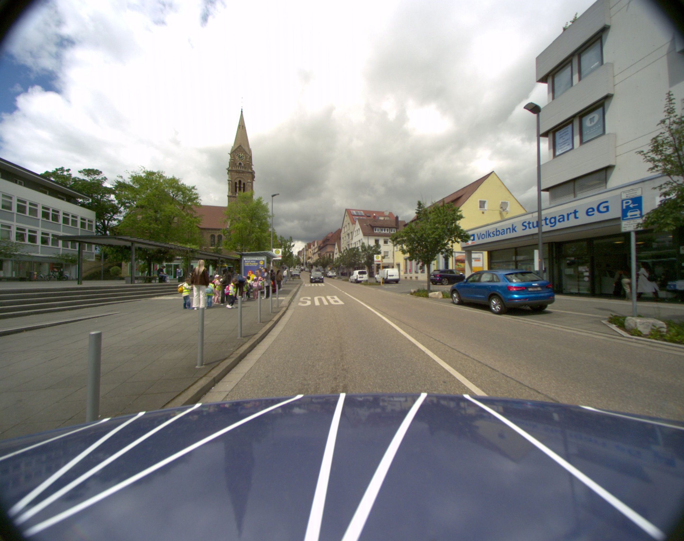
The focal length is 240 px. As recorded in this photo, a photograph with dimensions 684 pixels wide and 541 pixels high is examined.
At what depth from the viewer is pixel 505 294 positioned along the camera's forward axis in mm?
8293

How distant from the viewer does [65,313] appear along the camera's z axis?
7917mm

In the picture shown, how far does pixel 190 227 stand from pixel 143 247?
30980 mm

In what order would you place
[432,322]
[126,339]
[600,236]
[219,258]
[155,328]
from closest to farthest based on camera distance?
[126,339] < [155,328] < [432,322] < [600,236] < [219,258]

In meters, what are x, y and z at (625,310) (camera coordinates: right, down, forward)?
(10.21, 1.34, 8.71)

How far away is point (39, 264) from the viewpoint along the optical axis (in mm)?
35848

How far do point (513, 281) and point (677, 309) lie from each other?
5321mm

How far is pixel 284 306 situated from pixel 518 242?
13603 millimetres

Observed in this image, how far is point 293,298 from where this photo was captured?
1434cm

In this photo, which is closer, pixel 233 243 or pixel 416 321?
pixel 416 321

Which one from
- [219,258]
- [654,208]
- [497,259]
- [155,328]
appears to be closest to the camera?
[155,328]

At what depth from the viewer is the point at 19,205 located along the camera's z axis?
27.8m

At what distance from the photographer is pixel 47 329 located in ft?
19.7

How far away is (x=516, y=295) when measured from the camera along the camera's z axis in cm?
804

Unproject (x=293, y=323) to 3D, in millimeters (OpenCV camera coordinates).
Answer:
(-1688, 1698, 8118)

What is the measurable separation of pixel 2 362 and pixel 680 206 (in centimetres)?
1294

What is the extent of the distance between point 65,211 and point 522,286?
5266cm

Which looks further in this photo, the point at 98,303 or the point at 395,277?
the point at 395,277

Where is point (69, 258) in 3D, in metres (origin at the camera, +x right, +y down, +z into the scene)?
(-34.74, -1.89, 30.50)

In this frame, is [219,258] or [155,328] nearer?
[155,328]

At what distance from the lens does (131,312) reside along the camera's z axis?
28.6 feet

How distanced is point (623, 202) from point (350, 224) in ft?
178

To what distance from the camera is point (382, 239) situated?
50248 millimetres
